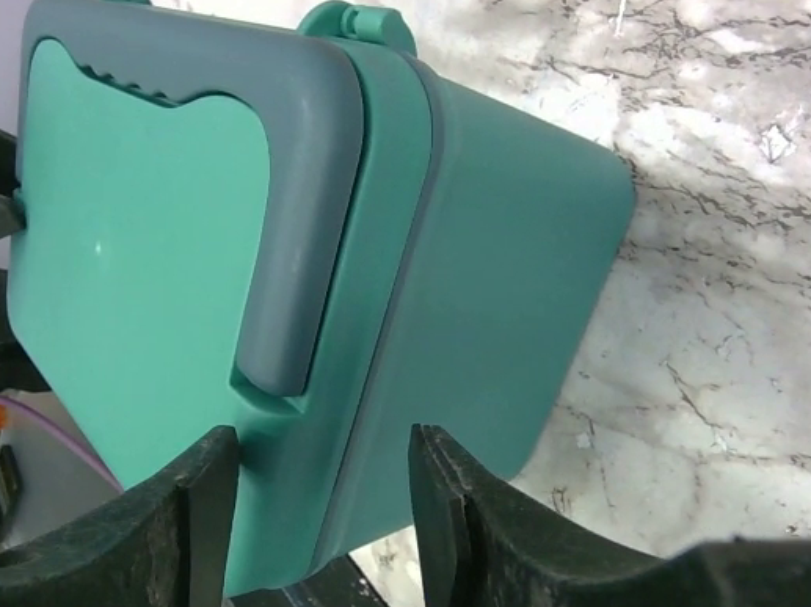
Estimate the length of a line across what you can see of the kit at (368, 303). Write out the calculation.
Actual size ≈ 25.0 cm
Opposite edges: (8, 281), (589, 318)
Size in the image = sqrt((589 - 8)^2 + (318 - 281)^2) = 582 px
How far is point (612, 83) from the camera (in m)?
0.232
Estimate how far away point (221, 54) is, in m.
0.145
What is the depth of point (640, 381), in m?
0.232
